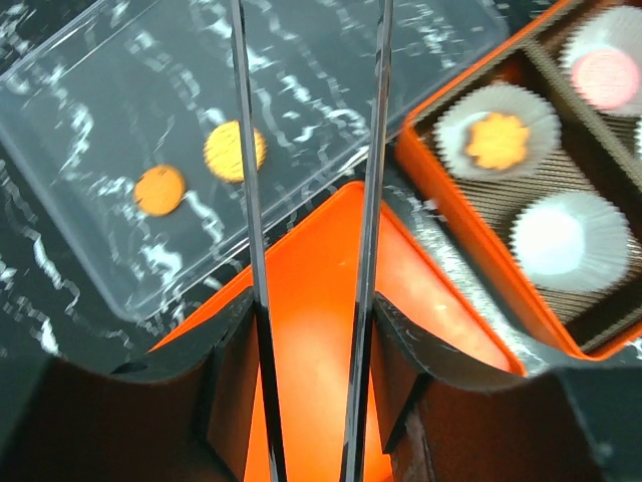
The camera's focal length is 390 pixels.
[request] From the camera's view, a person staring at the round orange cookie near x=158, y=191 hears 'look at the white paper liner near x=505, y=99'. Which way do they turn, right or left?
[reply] Right.
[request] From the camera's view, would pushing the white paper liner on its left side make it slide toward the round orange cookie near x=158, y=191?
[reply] No.
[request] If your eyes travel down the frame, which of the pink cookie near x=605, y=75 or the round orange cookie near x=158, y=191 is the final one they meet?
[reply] The round orange cookie.
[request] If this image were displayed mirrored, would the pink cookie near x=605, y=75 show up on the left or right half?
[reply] Left.
